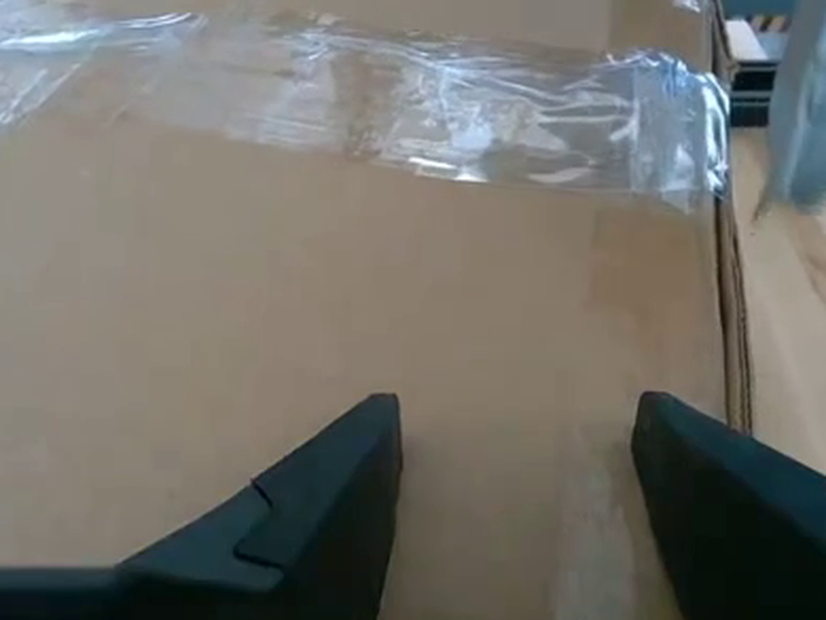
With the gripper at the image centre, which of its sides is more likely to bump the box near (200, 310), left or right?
left

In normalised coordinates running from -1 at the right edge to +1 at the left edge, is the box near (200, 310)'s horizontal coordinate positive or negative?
positive

